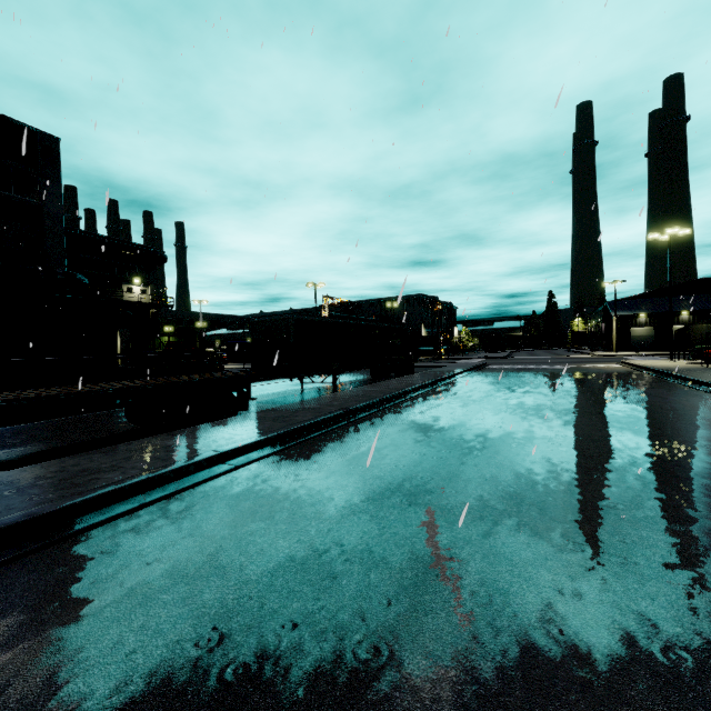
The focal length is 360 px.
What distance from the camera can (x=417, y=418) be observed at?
428 inches

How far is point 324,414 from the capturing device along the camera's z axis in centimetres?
1041

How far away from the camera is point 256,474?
6359mm

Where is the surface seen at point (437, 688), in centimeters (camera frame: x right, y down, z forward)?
(52, 212, 227)

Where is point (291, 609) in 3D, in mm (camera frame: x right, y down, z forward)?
(-541, 2151, 3012)

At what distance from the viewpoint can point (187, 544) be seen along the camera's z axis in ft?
13.4

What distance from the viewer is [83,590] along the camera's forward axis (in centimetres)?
336

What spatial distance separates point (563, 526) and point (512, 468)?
203 cm

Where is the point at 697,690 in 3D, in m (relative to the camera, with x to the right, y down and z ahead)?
(2.11, 2.07, 2.19)

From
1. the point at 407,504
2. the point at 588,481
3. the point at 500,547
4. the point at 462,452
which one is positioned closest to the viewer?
the point at 500,547

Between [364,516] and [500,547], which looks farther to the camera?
[364,516]

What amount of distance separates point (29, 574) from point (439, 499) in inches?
187

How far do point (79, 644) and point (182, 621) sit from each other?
2.37ft

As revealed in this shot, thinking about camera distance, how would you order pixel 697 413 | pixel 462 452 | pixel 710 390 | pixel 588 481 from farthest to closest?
pixel 710 390 > pixel 697 413 > pixel 462 452 > pixel 588 481

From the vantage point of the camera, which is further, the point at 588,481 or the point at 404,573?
the point at 588,481

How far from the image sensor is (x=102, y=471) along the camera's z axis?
6.03m

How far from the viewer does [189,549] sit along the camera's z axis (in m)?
4.00

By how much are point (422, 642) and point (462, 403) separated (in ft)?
36.7

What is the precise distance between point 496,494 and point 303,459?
368cm

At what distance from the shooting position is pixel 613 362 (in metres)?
33.5

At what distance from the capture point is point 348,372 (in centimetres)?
3141

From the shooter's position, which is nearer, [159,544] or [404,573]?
[404,573]

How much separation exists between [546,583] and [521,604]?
16.5 inches
